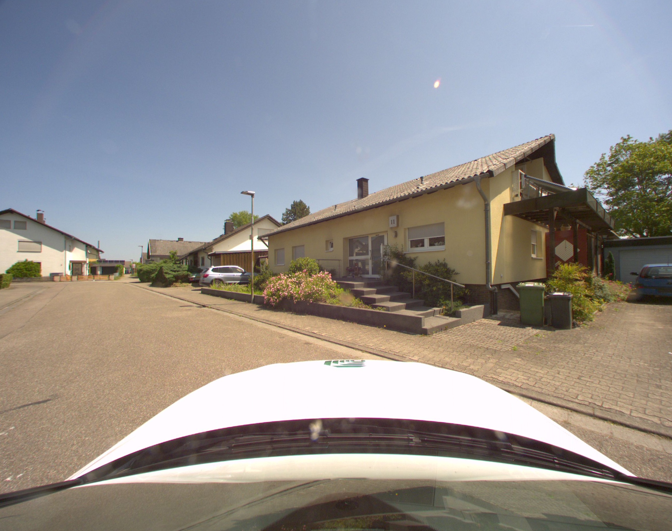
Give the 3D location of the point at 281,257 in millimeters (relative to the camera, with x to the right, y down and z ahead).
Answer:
(-4000, -563, 18906)

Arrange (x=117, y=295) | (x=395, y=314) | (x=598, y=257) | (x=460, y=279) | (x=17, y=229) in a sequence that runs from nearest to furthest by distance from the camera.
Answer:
(x=395, y=314) → (x=460, y=279) → (x=598, y=257) → (x=117, y=295) → (x=17, y=229)

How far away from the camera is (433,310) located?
685cm

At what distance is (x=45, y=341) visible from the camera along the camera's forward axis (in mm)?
5524

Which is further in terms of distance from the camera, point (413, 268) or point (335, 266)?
point (335, 266)

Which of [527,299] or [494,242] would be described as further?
[494,242]

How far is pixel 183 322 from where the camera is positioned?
23.6 ft

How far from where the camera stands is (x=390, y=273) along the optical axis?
395 inches

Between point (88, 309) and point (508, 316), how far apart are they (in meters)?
14.6

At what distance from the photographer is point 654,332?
213 inches

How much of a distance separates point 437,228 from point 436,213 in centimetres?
54

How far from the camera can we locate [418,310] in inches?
265

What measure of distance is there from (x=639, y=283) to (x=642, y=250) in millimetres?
5413

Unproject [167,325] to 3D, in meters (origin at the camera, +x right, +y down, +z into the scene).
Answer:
(-4.43, 1.55, 6.74)

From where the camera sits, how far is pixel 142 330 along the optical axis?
618 centimetres

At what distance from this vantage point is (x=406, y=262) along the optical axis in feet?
32.4

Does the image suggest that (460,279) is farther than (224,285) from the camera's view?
No

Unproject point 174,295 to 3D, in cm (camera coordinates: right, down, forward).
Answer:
(-953, 172, 1517)

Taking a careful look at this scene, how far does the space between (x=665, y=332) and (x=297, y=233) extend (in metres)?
15.4

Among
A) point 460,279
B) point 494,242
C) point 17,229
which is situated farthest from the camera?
point 17,229

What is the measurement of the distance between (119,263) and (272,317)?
66.6 metres

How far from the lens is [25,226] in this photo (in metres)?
34.8

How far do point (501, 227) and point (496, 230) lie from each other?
0.47 metres
